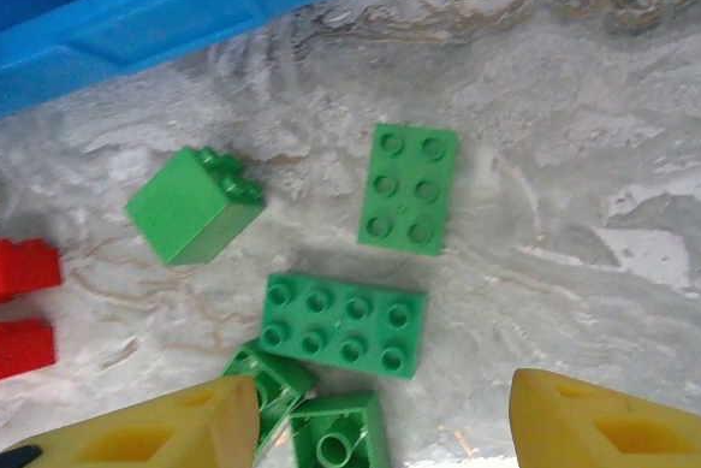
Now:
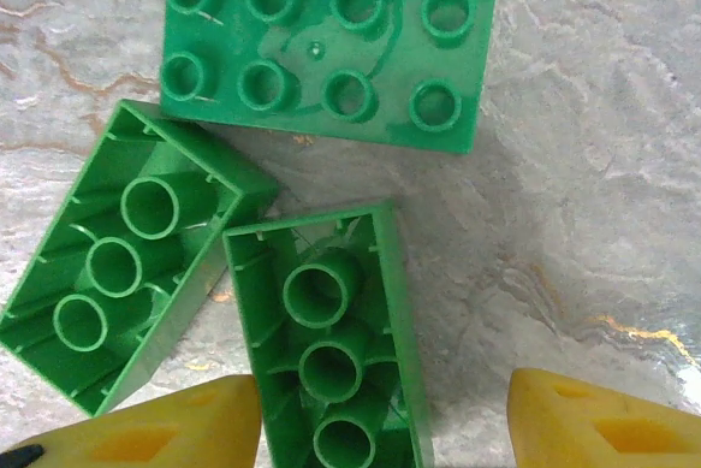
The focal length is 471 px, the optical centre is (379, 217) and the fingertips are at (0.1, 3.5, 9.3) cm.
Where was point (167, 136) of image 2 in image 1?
[262, 360]
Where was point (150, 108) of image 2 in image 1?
[253, 344]
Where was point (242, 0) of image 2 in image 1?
[303, 302]
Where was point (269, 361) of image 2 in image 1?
out of view
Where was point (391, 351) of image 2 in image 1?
out of view
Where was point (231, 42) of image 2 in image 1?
[296, 320]
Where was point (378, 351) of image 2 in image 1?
out of view
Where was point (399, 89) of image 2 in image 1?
[376, 349]
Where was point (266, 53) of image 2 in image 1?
[313, 326]
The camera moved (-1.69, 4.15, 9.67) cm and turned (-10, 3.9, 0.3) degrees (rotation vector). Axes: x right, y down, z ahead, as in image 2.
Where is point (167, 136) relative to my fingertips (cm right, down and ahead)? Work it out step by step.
In image 1: (262, 360)
Lens distortion: small
With the camera's turn undone = (262, 360) rotated by (10, -3.9, -0.3) degrees = (233, 276)
Disparity in y = 276 - 136 = 140 px
Pixels from centre = 276 - 217 = 59 px
Depth = (focal length * move down - pixels from centre * move ahead) / disparity = (471 * 4.15 - 59 * 9.67) / 140 = (1954.65 - 570.53) / 140 = 1384.12 / 140 = 9.9 cm
Right of the camera = (x - centre x) * depth / focal length = (167 - 379) * 9.9 / 471 = -4.5 cm
Down from the camera = (y - centre y) * depth / focal length = (136 - 217) * 9.9 / 471 = -1.7 cm
From the fingertips = (right, down, depth) - fingertips = (-4.5, -1.7, 9.9) - (0.1, 3.5, 9.3) = (-4.6, -5.2, 0.6) cm
Would closing now pinch that exact spot? no
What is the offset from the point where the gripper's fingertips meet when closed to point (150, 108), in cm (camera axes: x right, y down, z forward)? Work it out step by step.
In image 1: (253, 344)
Lens distortion: small
With the camera's turn undone = (253, 344) rotated by (10, -3.9, -0.3) degrees = (223, 261)
Disparity in y = 261 - 108 = 153 px
Pixels from centre = 261 - 217 = 44 px
Depth = (focal length * move down - pixels from centre * move ahead) / disparity = (471 * 4.15 - 44 * 9.67) / 153 = (1954.65 - 425.48) / 153 = 1529.17 / 153 = 10.0 cm
Right of the camera = (x - centre x) * depth / focal length = (150 - 379) * 10.0 / 471 = -4.9 cm
Down from the camera = (y - centre y) * depth / focal length = (108 - 217) * 10.0 / 471 = -2.3 cm
From the fingertips = (right, down, depth) - fingertips = (-4.9, -2.3, 10.0) - (0.1, 3.5, 9.3) = (-5.0, -5.8, 0.7) cm
Would closing now pinch that exact spot? no
